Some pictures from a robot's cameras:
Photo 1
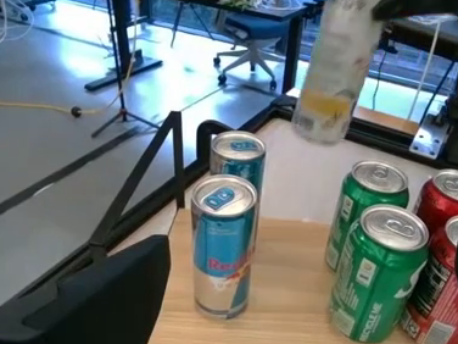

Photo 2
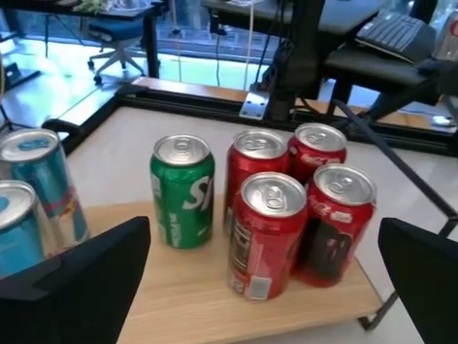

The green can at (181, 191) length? 12.3 centimetres
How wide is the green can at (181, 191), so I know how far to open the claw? 5.9 centimetres
